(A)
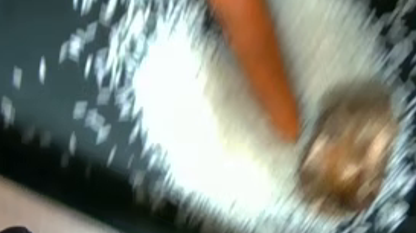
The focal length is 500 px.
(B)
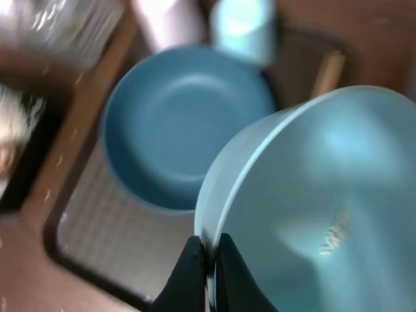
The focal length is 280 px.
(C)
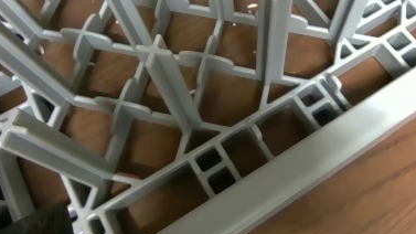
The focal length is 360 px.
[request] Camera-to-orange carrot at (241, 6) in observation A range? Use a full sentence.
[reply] The orange carrot at (241, 6) in observation A appears at a camera distance of 24.1 centimetres.
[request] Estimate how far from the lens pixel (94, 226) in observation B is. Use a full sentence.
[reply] Measured from the camera, pixel (94, 226) in observation B is 36.7 centimetres away.
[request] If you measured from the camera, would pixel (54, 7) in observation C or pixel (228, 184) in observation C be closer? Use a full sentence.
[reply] Pixel (54, 7) in observation C and pixel (228, 184) in observation C differ in depth, and the closer of them is pixel (228, 184) in observation C.
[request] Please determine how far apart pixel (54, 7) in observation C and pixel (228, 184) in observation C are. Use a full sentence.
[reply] A string stretched from pixel (54, 7) in observation C to pixel (228, 184) in observation C would measure 16.5 centimetres.
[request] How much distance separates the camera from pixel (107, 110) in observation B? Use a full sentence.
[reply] The distance from the camera to pixel (107, 110) in observation B is 35.4 centimetres.
